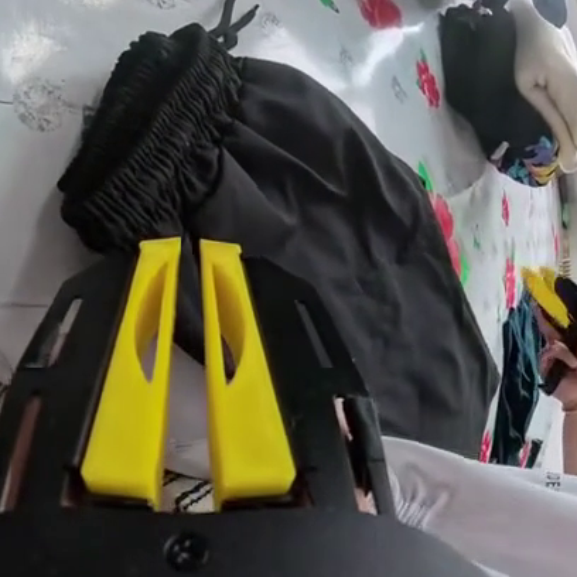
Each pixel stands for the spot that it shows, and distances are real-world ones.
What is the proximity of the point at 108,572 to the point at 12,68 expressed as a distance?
0.789ft

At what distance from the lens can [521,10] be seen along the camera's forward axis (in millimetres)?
606

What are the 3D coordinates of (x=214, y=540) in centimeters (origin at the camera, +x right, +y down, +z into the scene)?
(-0.9, 3.7, 5.2)

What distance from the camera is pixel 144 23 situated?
0.227m

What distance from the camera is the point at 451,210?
647 mm

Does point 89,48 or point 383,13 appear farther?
point 383,13

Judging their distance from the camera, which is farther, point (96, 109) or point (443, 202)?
point (443, 202)

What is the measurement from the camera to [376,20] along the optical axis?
1.564 feet

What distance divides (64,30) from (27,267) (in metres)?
0.152

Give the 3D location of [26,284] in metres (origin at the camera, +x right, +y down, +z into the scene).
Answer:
(-0.141, 0.001, 0.184)

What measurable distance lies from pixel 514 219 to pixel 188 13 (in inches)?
41.69

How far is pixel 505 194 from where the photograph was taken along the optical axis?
96.0 centimetres

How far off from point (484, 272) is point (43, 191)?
828 millimetres

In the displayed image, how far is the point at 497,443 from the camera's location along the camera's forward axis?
1039 millimetres

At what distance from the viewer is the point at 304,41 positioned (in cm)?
35.8

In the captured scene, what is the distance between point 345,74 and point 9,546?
0.476 m

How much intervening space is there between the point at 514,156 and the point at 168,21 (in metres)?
0.755

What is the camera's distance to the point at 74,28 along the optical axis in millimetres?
189

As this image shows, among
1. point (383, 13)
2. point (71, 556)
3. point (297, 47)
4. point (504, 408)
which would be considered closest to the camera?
point (71, 556)

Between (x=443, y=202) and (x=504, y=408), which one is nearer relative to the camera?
(x=443, y=202)

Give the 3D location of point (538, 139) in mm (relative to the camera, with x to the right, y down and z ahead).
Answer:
(494, -263, 665)

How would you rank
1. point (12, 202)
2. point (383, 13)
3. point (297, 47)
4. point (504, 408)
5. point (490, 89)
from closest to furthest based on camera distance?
point (12, 202), point (297, 47), point (383, 13), point (490, 89), point (504, 408)

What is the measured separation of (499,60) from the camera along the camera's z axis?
25.00 inches
